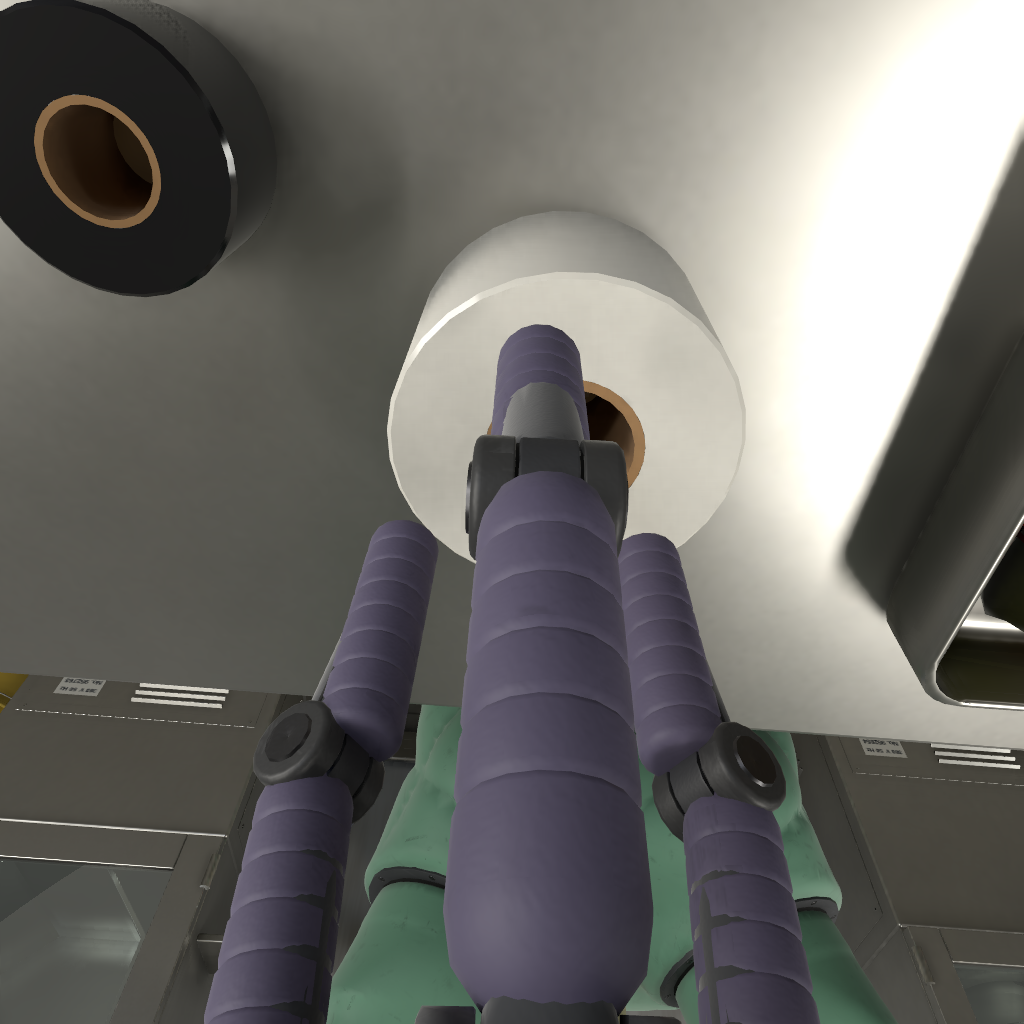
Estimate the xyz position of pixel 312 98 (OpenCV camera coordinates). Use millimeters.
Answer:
(-46, -96, 167)

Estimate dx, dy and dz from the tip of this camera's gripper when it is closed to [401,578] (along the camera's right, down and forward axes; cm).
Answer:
(-2.3, 0.8, 0.0)

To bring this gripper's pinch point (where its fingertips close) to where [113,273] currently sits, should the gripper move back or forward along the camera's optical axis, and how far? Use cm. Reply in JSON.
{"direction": "forward", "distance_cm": 3.1}

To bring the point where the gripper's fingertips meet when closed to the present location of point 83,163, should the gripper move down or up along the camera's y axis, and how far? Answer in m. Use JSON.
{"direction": "up", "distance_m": 0.081}

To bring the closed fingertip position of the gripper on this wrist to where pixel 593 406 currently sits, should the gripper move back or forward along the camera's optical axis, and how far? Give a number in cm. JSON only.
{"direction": "forward", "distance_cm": 7.5}

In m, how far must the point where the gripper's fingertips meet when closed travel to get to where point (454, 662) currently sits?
0.157

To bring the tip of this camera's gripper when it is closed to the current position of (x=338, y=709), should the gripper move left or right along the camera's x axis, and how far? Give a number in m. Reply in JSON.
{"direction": "left", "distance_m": 0.029}

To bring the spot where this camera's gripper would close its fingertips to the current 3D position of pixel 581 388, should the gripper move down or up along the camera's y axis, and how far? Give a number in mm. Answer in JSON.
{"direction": "up", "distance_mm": 22}

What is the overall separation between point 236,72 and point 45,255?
58 mm

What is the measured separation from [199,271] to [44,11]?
51 millimetres

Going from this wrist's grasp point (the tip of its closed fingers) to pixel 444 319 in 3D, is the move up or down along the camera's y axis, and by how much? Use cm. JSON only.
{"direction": "up", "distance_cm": 4.2}

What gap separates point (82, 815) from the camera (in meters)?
1.447

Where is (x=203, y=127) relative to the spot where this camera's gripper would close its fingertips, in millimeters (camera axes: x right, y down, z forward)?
(-65, -80, 13)

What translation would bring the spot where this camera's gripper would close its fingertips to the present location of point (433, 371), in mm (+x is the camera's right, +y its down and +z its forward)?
(-19, -33, 21)

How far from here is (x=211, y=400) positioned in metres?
0.214

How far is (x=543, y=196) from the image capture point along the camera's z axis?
0.178m

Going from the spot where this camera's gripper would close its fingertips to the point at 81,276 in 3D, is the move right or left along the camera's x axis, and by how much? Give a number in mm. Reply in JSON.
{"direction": "left", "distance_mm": 100}

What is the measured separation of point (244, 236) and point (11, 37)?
0.053m

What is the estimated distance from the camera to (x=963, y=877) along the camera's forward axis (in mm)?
1486

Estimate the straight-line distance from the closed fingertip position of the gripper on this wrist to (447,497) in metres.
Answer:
0.044
